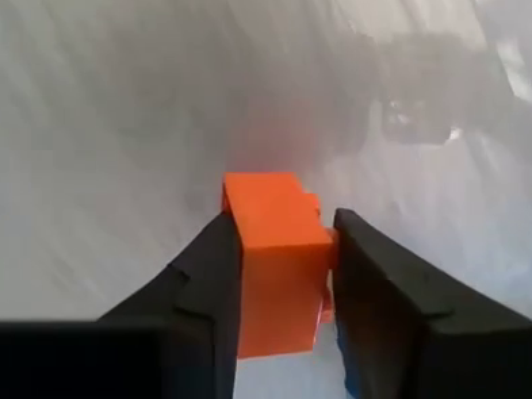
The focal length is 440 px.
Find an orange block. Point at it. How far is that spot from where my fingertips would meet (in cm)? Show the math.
Where the fingertips would meet: at (291, 231), depth ~ 10.9 cm
Orange block: at (289, 257), depth ~ 8.8 cm
Forward = object depth - fingertip depth = 8.8 - 10.9 = -2.1 cm
Right of the fingertips ~ -0.3 cm
Down from the fingertips ~ 0.2 cm
Straight-line distance = sqrt(forward**2 + right**2 + down**2) = sqrt((-2.1)**2 + (-0.3)**2 + 0.2**2) = 2.1 cm
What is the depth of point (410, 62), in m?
0.115
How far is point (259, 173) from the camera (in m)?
0.119
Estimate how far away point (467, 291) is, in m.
0.064
